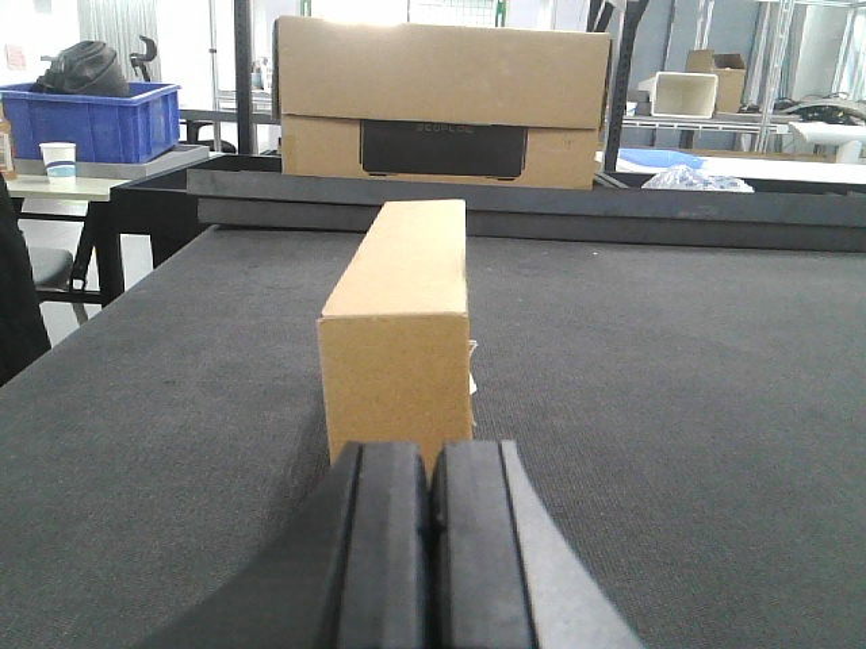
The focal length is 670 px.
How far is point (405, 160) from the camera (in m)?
0.995
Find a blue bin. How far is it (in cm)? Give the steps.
Position in the image: (92, 121)
Edges: (90, 96), (91, 162)
Apparent size = sqrt((91 - 90)^2 + (162 - 96)^2) = 66 px
Real size: about 15.2 cm
Distance = focal length * real size / apparent size = 670 * 15.2 / 66 = 154.3 cm
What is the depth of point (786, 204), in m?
0.985
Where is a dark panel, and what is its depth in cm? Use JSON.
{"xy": [444, 150], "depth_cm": 99.3}
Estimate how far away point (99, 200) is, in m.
1.416
